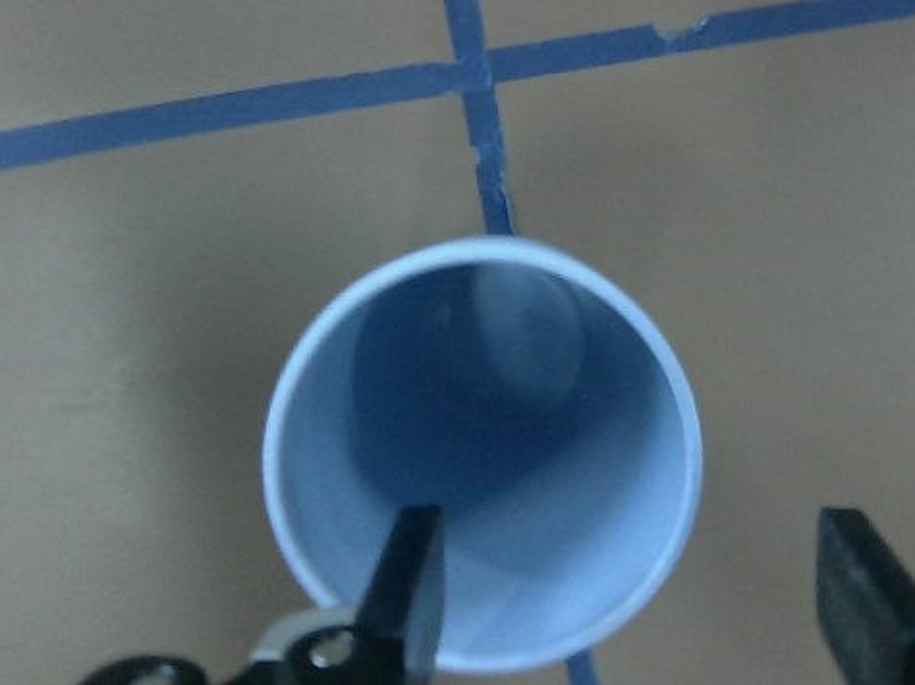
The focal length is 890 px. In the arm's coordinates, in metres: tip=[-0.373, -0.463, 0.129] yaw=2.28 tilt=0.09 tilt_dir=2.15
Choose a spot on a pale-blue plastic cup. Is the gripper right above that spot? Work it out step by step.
Pale-blue plastic cup: at (485, 381)
Spot straight below the gripper: (563, 368)
Offset right in the picture ≈ -0.024 m
Offset up in the picture ≈ -0.003 m
Picture right, in the arm's axes = (cos(yaw), sin(yaw)) = (cos(2.28), sin(2.28)) = (-0.651, 0.759)
Picture up, in the arm's axes = (-sin(yaw), cos(yaw)) = (-0.759, -0.651)
Move = offset right × picture right + offset up × picture up = -0.024 × (-0.651, 0.759) + (-0.003) × (-0.759, -0.651) = (0.018, -0.016) m
Goal = tip + move = (-0.373, -0.463) + (0.018, -0.016) = (-0.355, -0.479) m
Length of the move = √(0.018² + (-0.016)²) = 0.024 m
Lined up (within 0.02 m)? 0.024 ≥ 0.02, so no
